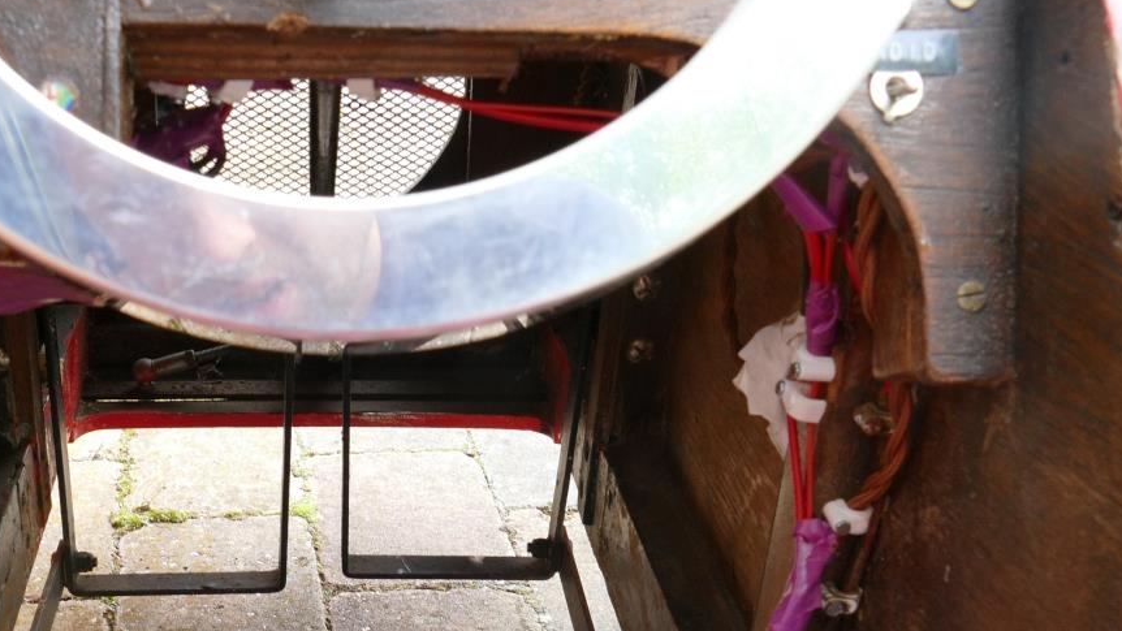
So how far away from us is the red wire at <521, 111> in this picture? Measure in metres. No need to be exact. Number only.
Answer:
0.84
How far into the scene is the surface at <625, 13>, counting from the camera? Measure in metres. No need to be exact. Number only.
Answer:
0.65
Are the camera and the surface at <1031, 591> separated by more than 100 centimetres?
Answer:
No.
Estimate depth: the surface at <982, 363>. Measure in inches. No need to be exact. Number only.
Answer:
27
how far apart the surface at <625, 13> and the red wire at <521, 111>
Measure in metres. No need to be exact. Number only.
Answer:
0.19
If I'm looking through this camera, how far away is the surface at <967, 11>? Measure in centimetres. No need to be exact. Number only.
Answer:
67
